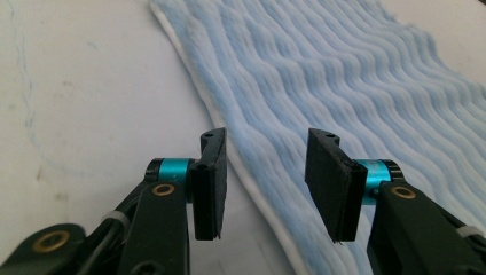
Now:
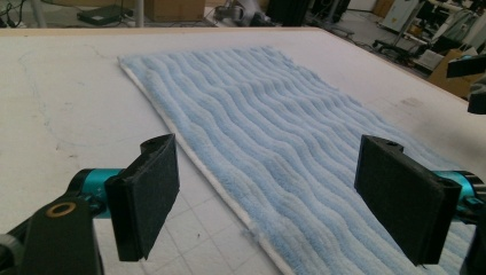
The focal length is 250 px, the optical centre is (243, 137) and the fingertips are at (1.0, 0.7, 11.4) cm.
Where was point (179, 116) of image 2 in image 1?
[230, 109]
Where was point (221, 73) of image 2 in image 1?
[298, 37]
